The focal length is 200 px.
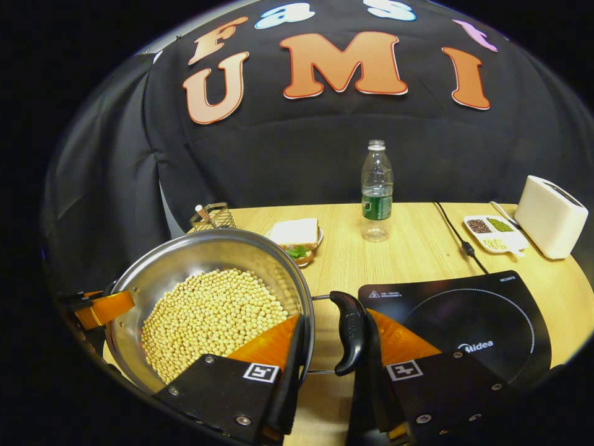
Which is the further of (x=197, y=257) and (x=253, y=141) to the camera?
(x=253, y=141)

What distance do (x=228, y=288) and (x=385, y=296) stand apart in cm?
20.9

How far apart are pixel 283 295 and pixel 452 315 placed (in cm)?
21.4

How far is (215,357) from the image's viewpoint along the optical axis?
7.0 cm

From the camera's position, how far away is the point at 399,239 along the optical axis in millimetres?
391

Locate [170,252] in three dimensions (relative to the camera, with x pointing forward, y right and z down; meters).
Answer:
(0.246, -0.190, 0.046)

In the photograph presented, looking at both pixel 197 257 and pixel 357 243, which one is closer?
pixel 197 257

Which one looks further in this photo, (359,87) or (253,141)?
(253,141)

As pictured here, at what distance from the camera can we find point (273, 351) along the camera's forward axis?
87 mm

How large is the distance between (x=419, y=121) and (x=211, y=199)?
0.828 meters

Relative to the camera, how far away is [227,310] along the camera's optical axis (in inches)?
8.24

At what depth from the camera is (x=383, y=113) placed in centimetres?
45.0

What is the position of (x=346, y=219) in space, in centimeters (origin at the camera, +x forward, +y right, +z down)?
(51.3, 13.0, -1.0)

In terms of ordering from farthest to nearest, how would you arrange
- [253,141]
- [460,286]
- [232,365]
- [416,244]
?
1. [253,141]
2. [416,244]
3. [460,286]
4. [232,365]

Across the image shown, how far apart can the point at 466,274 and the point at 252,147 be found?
0.700m

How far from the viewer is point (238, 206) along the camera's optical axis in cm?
77.0

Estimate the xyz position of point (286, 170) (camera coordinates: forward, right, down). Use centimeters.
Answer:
(63.5, -3.8, -19.7)

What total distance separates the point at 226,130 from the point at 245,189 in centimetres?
26.0

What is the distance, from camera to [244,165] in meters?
0.657

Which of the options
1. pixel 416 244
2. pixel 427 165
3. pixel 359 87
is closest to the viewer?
pixel 416 244

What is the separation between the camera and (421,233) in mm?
389

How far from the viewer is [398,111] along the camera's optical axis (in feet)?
1.421

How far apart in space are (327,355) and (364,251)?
0.807ft
